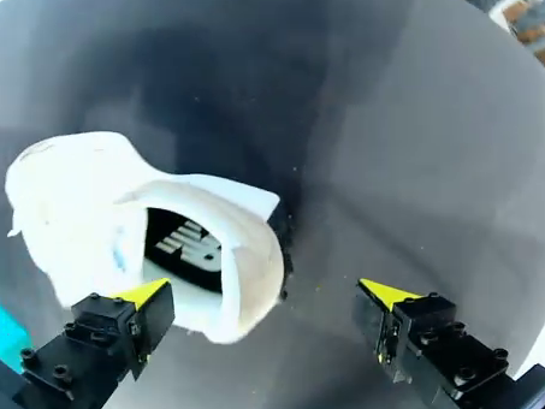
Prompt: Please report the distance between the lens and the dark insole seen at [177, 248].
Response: 7.0 in

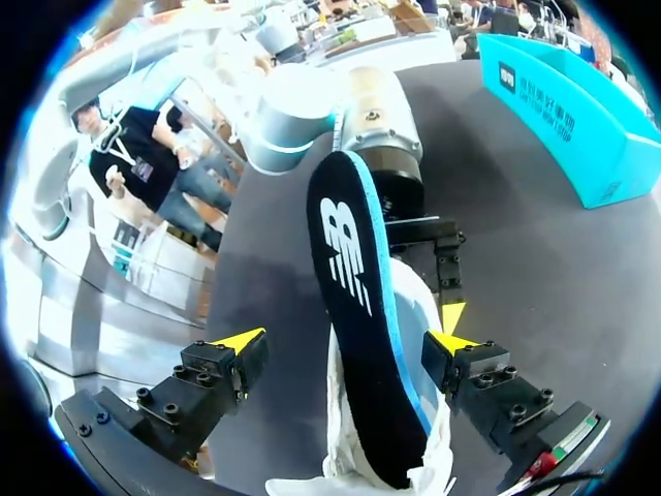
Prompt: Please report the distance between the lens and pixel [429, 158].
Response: 11.2 in

